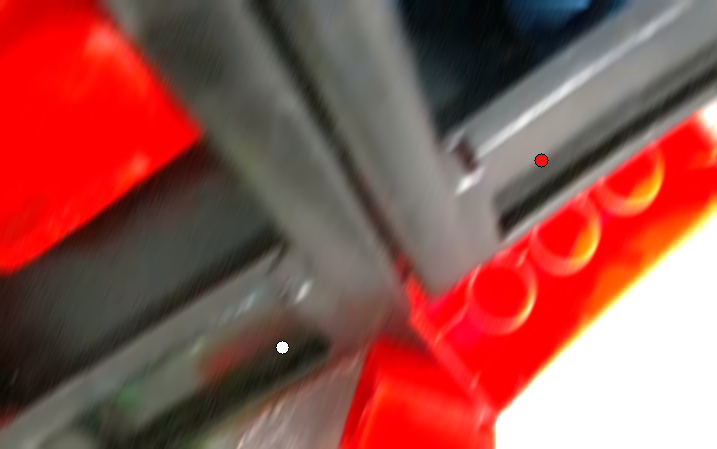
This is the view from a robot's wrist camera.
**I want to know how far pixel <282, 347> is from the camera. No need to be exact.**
8 centimeters or so.

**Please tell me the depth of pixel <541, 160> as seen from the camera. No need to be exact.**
Estimated at 8 centimeters.

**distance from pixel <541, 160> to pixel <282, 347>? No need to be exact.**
About 5 centimeters apart.

